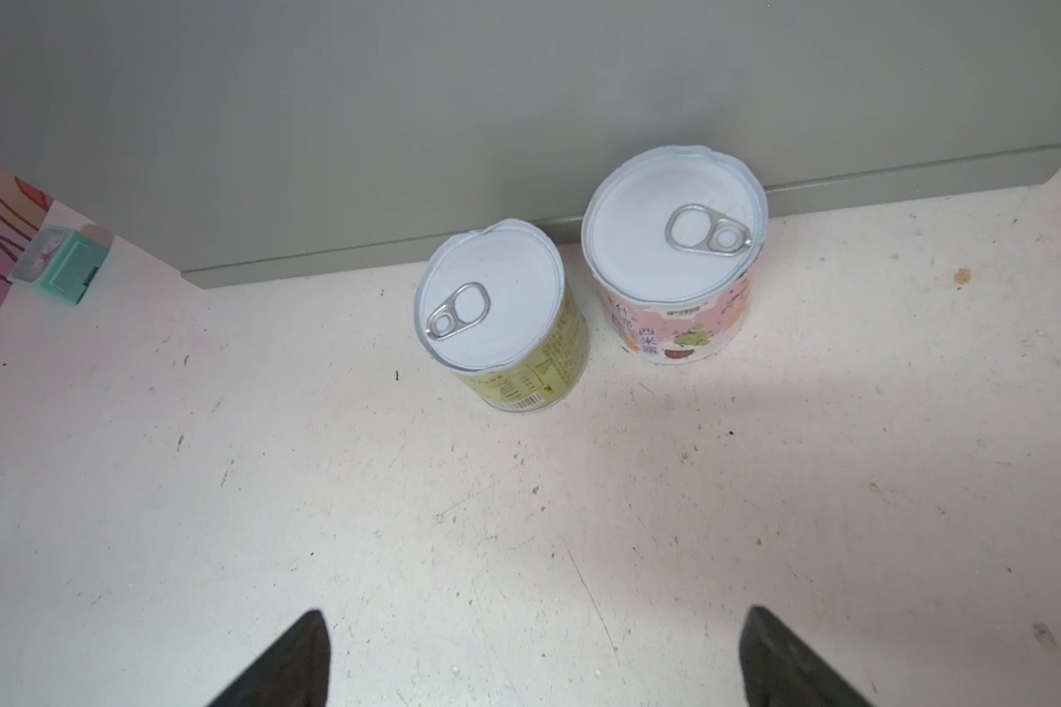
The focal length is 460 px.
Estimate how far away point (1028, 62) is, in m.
0.166
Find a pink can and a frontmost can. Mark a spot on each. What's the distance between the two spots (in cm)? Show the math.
Pink can: pixel (675, 221), depth: about 19.6 cm
Frontmost can: pixel (501, 324), depth: about 20.7 cm
Difference in the image plane: about 8.5 cm
Depth difference = 20.7 - 19.6 = 1.1 cm
Straight-line distance = sqrt(difference in the image plane^2 + depth difference^2) = sqrt(8.5^2 + 1.1^2) = 8.6 cm
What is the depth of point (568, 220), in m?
0.264
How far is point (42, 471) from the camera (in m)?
0.371
